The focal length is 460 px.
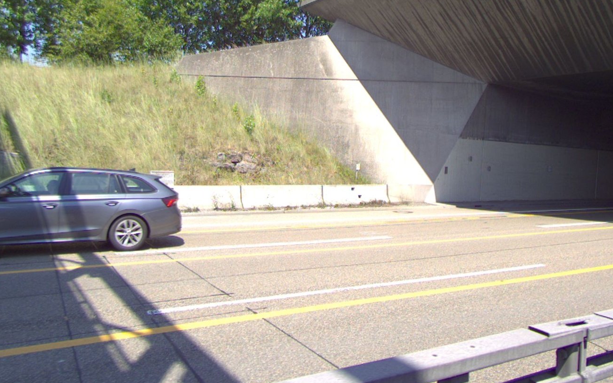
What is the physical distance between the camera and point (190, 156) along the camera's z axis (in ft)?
61.9

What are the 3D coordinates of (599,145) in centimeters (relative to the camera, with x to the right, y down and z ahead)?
(1840, -279, 2961)

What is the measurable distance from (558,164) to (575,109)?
3454 mm

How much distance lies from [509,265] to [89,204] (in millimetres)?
7149

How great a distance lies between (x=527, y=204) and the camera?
2227 centimetres

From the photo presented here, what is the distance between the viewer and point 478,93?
23141 mm

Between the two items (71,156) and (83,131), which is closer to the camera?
(71,156)

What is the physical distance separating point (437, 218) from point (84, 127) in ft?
46.9

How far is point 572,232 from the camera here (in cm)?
1222

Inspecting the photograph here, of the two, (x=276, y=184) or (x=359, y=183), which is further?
(x=359, y=183)

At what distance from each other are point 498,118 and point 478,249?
16.9m

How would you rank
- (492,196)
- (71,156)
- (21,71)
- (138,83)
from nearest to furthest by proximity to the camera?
(71,156) → (21,71) → (138,83) → (492,196)

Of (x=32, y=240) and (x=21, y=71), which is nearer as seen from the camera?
(x=32, y=240)

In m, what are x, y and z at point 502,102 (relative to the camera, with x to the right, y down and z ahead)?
(10.14, -4.47, 24.21)

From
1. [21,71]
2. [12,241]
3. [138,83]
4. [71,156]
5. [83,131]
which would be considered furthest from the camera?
[138,83]

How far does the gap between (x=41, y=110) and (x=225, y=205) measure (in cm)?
1352

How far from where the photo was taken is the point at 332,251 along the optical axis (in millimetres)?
8632

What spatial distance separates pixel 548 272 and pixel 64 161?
15.6 meters

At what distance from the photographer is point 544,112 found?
26.2m

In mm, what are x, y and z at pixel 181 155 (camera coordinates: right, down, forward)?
(-5165, -1440, 18992)

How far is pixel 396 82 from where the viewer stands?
23578 mm

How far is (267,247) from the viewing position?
8.97m

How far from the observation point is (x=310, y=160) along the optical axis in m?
21.5
